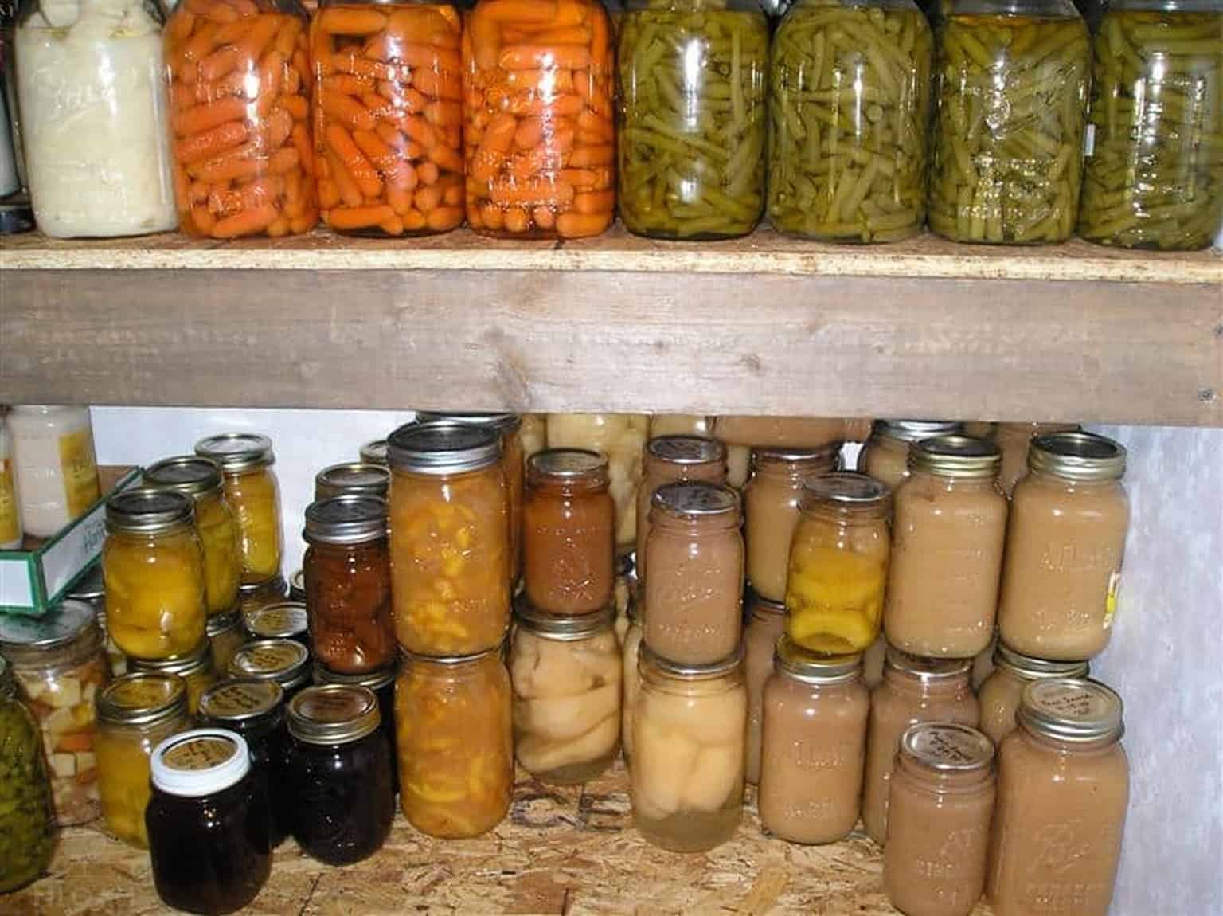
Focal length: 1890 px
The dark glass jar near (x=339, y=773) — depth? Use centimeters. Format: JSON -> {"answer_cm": 136}
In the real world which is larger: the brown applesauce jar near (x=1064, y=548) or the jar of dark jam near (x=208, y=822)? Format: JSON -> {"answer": "brown applesauce jar"}
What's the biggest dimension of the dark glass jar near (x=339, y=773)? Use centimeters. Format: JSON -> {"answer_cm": 13}
